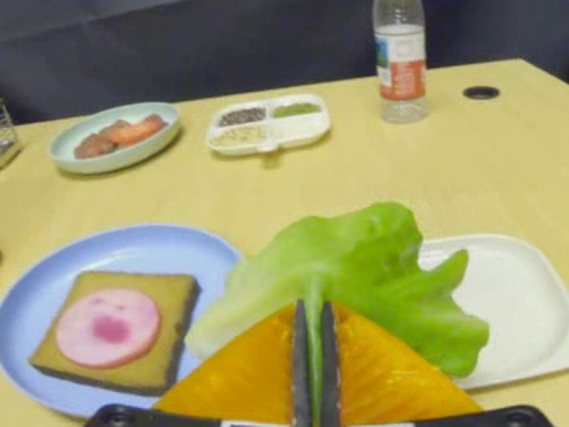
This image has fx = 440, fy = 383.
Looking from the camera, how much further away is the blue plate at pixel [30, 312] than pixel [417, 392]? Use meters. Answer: 0.21
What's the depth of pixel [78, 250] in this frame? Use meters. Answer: 0.35
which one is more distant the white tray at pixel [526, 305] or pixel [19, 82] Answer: pixel [19, 82]
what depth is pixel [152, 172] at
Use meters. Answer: 0.53
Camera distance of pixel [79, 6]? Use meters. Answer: 0.73
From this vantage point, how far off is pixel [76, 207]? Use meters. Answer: 0.47
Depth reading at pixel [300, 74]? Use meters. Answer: 0.84
